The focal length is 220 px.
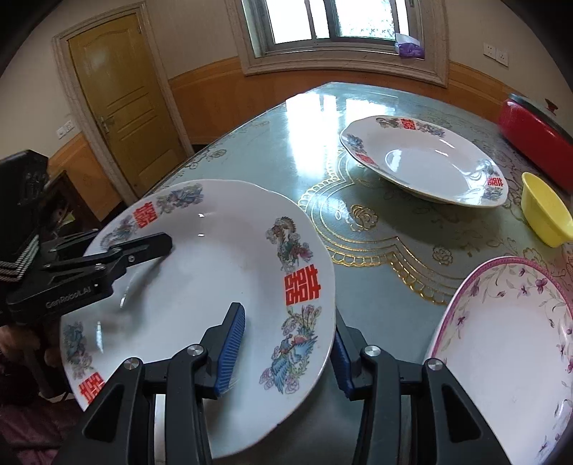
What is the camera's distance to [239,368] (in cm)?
10.9

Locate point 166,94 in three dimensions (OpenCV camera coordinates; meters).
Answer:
(-1.239, -1.679, 1.692)

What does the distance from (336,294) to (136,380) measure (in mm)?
126

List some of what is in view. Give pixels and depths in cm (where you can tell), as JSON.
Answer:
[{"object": "pink-flowered plate", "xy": [508, 343]}, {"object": "yellow bowl", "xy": [544, 214]}, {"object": "white plate", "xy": [214, 258], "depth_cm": 16.3}, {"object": "matching plate", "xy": [423, 161], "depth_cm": 21.3}]

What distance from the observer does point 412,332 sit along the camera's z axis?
0.383 feet

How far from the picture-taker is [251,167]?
265mm

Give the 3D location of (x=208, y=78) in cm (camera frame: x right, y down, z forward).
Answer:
(-64.9, -152.3, 143.9)

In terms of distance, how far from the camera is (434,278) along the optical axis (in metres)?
0.135

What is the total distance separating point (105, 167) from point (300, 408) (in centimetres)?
235.8

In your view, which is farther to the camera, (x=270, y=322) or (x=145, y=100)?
(x=145, y=100)

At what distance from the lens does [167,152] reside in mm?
2063

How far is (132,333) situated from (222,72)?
199.5 cm

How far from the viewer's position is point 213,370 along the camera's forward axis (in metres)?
0.070

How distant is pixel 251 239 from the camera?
0.508 ft

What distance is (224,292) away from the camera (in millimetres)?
145

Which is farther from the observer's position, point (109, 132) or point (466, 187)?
point (109, 132)

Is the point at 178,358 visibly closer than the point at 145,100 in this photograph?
Yes

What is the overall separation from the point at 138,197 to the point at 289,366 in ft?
8.183
